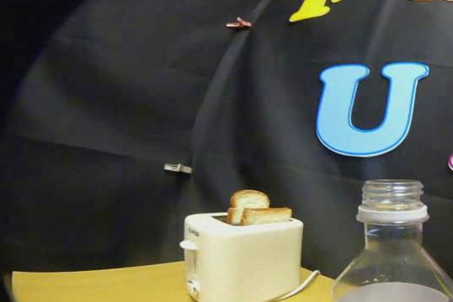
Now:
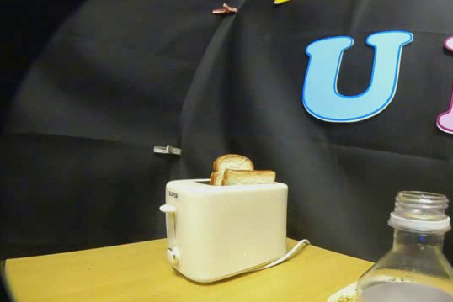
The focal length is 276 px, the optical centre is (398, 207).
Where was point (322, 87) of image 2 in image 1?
[336, 118]
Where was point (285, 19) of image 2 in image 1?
[299, 40]
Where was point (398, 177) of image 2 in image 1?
hidden
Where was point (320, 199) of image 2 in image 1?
[332, 232]
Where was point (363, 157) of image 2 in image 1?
hidden
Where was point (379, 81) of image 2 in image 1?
[393, 116]
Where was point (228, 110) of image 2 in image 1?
[241, 132]
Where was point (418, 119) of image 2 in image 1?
[430, 158]
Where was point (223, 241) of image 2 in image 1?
[242, 277]
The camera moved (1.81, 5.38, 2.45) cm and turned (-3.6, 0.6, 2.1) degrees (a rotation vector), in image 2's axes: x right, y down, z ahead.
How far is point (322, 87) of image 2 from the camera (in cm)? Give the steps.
In image 1: (336, 118)
Lens distortion: too large to triangulate
Estimated depth ~ 64.8 cm
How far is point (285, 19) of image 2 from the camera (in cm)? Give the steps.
In image 1: (299, 40)
Lens distortion: too large to triangulate
Estimated depth ~ 67.3 cm
